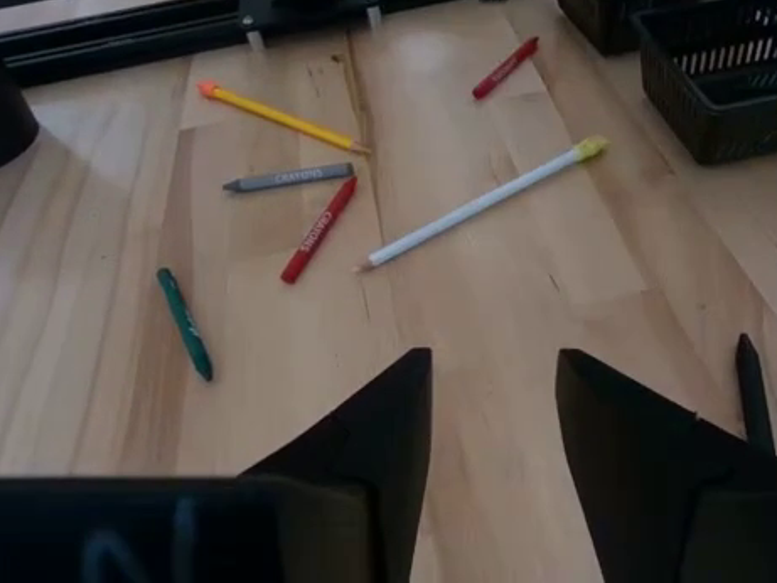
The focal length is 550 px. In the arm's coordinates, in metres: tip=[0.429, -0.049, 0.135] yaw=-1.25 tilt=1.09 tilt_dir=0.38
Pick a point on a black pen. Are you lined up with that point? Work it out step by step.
Black pen: pixel (750, 390)
Where the gripper would land if it went straight down: (526, 573)
Error right in the picture ≈ 0.105 m
Error up in the picture ≈ 0.069 m
Picture right, in the arm's axes = (cos(yaw), sin(yaw)) = (cos(-1.25), sin(-1.25)) = (0.315, -0.949)
Picture up, in the arm's axes = (-sin(yaw), cos(yaw)) = (0.949, 0.315)
Move = error right · picture right + error up · picture up = 0.105 · (0.315, -0.949) + 0.069 · (0.949, 0.315) = (0.099, -0.078) m
Goal = tip + move = (0.429, -0.049) + (0.099, -0.078) = (0.528, -0.127) m
Length of the move = √(0.099² + (-0.078)²) = 0.126 m
Lined up (within 0.02 m)? 0.126 ≥ 0.02, so no
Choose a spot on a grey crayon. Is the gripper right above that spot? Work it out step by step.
Grey crayon: pixel (287, 177)
Where the gripper would land if it went straight down: (526, 573)
Error right in the picture ≈ -0.138 m
Error up in the picture ≈ 0.238 m
Picture right, in the arm's axes = (cos(yaw), sin(yaw)) = (cos(-1.25), sin(-1.25)) = (0.315, -0.949)
Picture up, in the arm's axes = (-sin(yaw), cos(yaw)) = (0.949, 0.315)
Move = error right · picture right + error up · picture up = -0.138 · (0.315, -0.949) + 0.238 · (0.949, 0.315) = (0.182, 0.206) m
Goal = tip + move = (0.429, -0.049) + (0.182, 0.206) = (0.611, 0.157) m
Length of the move = √(0.182² + 0.206²) = 0.275 m
Lined up (within 0.02 m)? 0.275 ≥ 0.02, so no
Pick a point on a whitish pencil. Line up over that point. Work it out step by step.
Whitish pencil: pixel (477, 204)
Where the gripper would land if it went straight down: (526, 573)
Error right in the picture ≈ -0.012 m
Error up in the picture ≈ 0.199 m
Picture right, in the arm's axes = (cos(yaw), sin(yaw)) = (cos(-1.25), sin(-1.25)) = (0.315, -0.949)
Picture up, in the arm's axes = (-sin(yaw), cos(yaw)) = (0.949, 0.315)
Move = error right · picture right + error up · picture up = -0.012 · (0.315, -0.949) + 0.199 · (0.949, 0.315) = (0.185, 0.074) m
Goal = tip + move = (0.429, -0.049) + (0.185, 0.074) = (0.614, 0.025) m
Length of the move = √(0.185² + 0.074²) = 0.199 m
Already lined up (within 0.02 m)? 0.199 ≥ 0.02, so no
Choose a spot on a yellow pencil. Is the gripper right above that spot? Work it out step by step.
Yellow pencil: pixel (278, 117)
Where the gripper would land if it went straight down: (526, 573)
Error right in the picture ≈ -0.158 m
Error up in the picture ≈ 0.308 m
Picture right, in the arm's axes = (cos(yaw), sin(yaw)) = (cos(-1.25), sin(-1.25)) = (0.315, -0.949)
Picture up, in the arm's axes = (-sin(yaw), cos(yaw)) = (0.949, 0.315)
Move = error right · picture right + error up · picture up = -0.158 · (0.315, -0.949) + 0.308 · (0.949, 0.315) = (0.243, 0.247) m
Goal = tip + move = (0.429, -0.049) + (0.243, 0.247) = (0.672, 0.198) m
Length of the move = √(0.243² + 0.247²) = 0.346 m
Lined up (within 0.02 m)? 0.346 ≥ 0.02, so no
